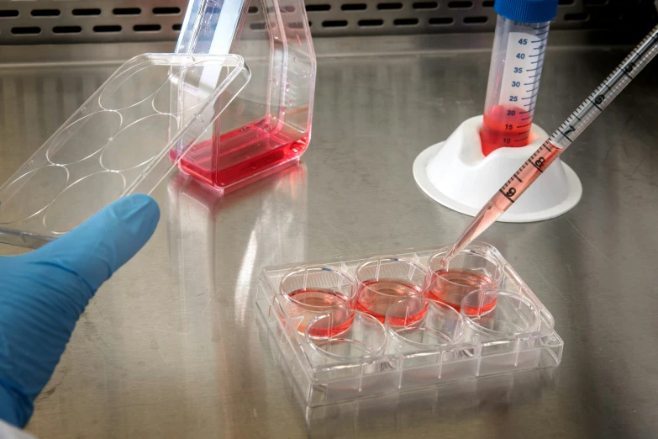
closest between the white conical stand at (489, 173) and the clear plastic tray at (402, 356): The clear plastic tray
closest between the spot at pixel (129, 77) and the transparent plastic rim at (425, 345): The transparent plastic rim at (425, 345)
distance between the transparent plastic rim at (425, 345) and the red liquid in cylinder at (386, 298): 40 millimeters
range the clear plastic tray at (402, 356) to the white conical stand at (489, 173): 155 millimeters
3D dist the spot at pixel (393, 324) to the spot at pixel (416, 368): 29 millimeters
the red liquid in cylinder at (386, 298) depth estimate: 525 millimeters
depth to the spot at pixel (522, 343): 504 millimeters
depth to the spot at pixel (393, 324): 515 millimeters
